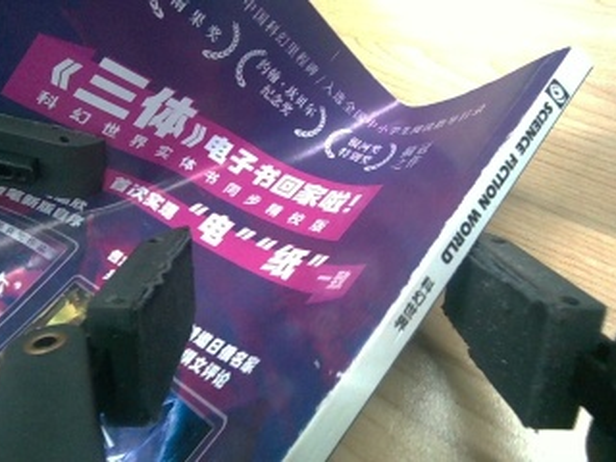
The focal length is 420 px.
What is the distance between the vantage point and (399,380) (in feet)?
0.351

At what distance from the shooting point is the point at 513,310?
2.83 inches

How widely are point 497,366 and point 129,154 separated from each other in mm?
128

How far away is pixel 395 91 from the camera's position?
16.8 cm

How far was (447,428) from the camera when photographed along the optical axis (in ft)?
0.324

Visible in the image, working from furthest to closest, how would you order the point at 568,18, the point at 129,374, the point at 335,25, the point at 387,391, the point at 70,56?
the point at 335,25 > the point at 568,18 > the point at 70,56 > the point at 387,391 > the point at 129,374

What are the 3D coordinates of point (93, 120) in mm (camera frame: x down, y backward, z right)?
(-37, -136, -72)

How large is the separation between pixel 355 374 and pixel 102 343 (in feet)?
0.126

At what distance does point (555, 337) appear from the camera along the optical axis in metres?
0.064

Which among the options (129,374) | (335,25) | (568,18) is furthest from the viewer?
(335,25)

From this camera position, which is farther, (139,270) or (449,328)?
(449,328)

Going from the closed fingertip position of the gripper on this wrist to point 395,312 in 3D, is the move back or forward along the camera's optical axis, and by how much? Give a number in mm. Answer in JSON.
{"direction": "back", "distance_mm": 46}

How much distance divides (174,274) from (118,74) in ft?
0.301

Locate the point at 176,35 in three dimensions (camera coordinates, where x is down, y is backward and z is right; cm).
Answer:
(-6.3, -13.1, -4.2)

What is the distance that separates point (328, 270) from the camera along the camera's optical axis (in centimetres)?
9.6

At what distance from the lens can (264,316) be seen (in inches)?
3.91

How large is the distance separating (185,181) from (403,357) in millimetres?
93

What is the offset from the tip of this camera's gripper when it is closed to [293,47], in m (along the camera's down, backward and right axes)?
(-0.070, -0.027, -0.007)

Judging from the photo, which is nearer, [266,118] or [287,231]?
[287,231]

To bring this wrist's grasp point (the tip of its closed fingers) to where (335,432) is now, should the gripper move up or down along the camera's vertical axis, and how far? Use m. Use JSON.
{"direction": "down", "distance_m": 0.022}

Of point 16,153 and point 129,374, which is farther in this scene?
point 16,153

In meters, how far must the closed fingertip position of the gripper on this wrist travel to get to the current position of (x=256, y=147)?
0.056

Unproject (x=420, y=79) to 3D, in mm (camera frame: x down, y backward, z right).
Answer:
(-60, -169, 45)

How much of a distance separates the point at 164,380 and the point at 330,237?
0.051 metres

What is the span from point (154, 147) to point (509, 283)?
0.120 meters

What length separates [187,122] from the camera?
0.472 feet

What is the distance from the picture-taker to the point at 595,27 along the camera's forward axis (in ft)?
0.542
